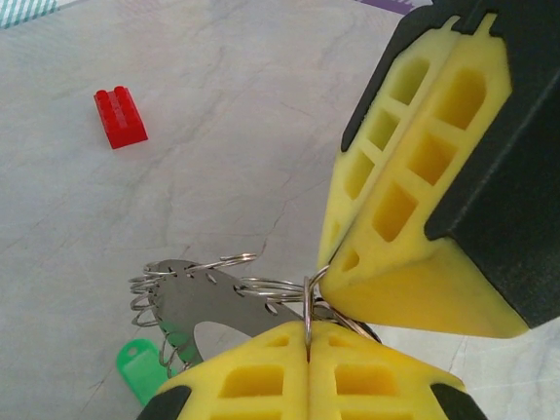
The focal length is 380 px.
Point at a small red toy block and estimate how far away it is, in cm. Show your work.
Location: (122, 121)
Endpoints: (102, 122), (136, 110)
Size in the image = sqrt((136 - 102)**2 + (122 - 110)**2) = 36 px
True size ~ 3.0 cm
Depth = focal length * true size / size in the image = 380 * 3.0 / 36 = 31.7 cm
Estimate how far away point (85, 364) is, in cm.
21.6
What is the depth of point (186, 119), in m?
0.370
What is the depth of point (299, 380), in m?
0.065
